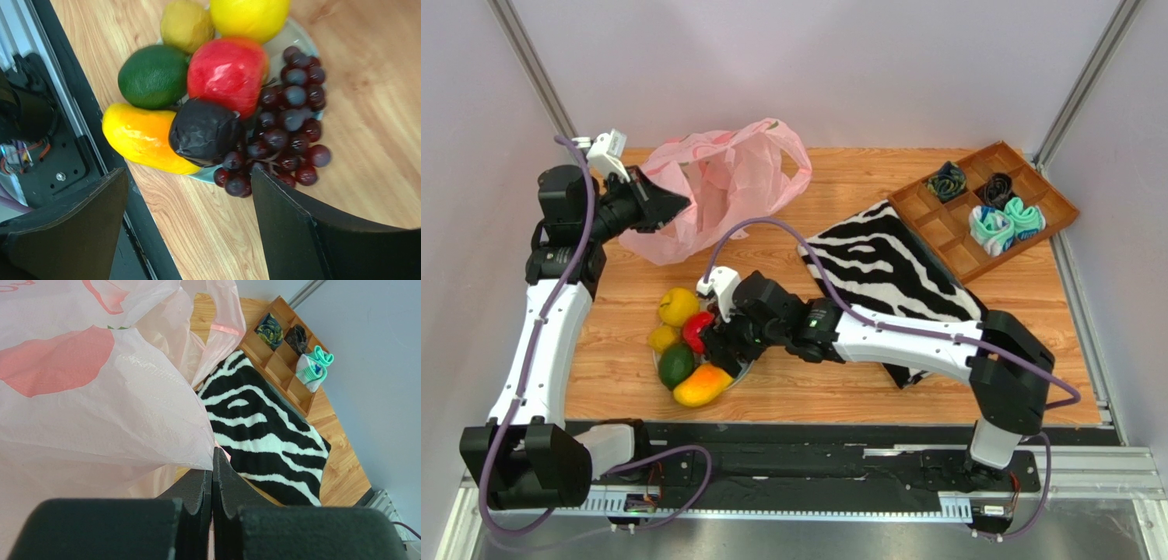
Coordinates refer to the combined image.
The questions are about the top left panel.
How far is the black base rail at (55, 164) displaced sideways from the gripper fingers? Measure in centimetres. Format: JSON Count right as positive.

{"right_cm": -17.7}

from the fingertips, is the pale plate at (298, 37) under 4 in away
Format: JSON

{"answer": false}

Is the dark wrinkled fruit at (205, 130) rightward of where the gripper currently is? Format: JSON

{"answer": true}

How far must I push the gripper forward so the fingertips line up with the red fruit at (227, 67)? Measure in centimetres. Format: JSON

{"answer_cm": 10.8}

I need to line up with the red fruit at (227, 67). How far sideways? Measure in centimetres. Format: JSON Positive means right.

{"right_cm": 3.2}

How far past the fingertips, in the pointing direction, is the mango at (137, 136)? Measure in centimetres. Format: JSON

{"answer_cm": 8.9}

